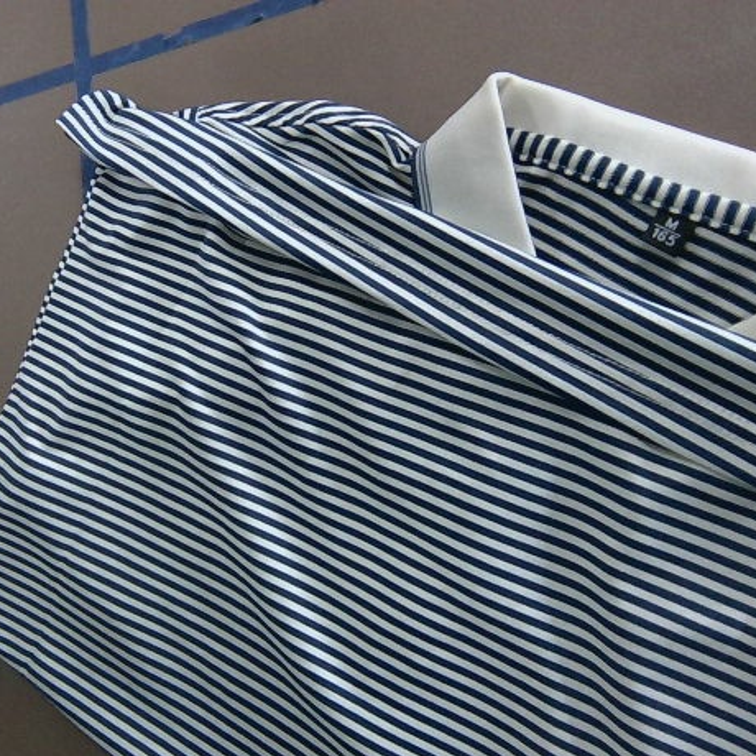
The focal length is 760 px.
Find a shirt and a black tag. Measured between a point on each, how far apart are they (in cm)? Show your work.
Shirt: pixel (393, 467), depth ≈ 30.9 cm
Black tag: pixel (671, 230), depth ≈ 28.1 cm
Gap across the image ≈ 13.4 cm
Depth gap = 30.9 - 28.1 = 2.8 cm
Distance = sqrt(gap across the image^2 + depth gap^2) = sqrt(13.4^2 + 2.8^2) = 13.7 cm
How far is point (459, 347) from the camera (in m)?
0.302
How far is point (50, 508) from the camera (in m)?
0.369
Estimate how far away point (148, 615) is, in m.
0.348
